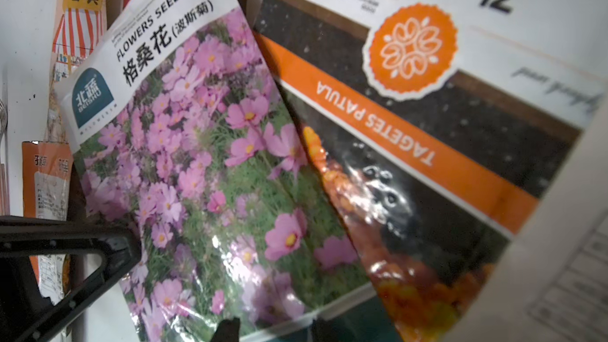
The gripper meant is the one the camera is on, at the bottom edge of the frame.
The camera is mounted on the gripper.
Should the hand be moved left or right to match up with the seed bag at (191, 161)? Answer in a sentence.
Compared with the jaws, the seed bag at (191, 161) is off to the left.
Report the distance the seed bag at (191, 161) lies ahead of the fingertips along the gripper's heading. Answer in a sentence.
Measured along the approach axis, the fingertips are short of the seed bag at (191, 161) by 43 mm.
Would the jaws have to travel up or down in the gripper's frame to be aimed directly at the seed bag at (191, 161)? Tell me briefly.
Go up.
